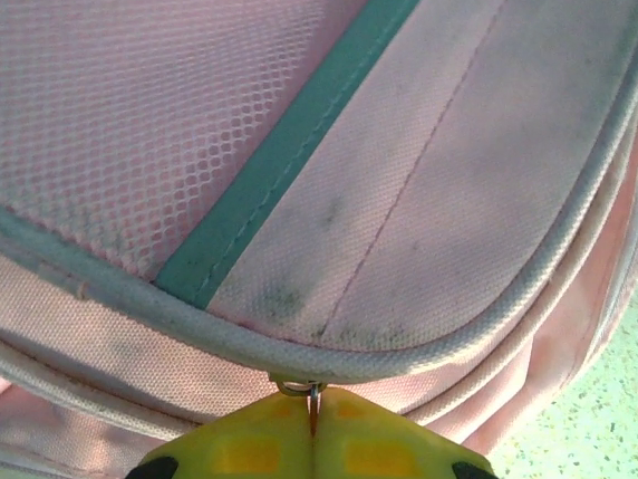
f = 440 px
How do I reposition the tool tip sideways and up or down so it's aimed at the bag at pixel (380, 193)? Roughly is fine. Right: 1 cm, up: 4 cm
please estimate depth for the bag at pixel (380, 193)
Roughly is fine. 8 cm
